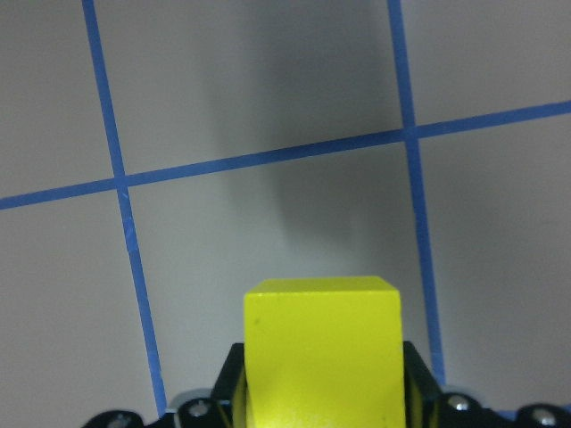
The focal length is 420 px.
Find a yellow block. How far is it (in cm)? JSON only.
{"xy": [324, 339], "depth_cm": 14.2}
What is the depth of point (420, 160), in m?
0.33
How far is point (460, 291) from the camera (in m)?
0.34
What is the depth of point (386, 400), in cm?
13.9
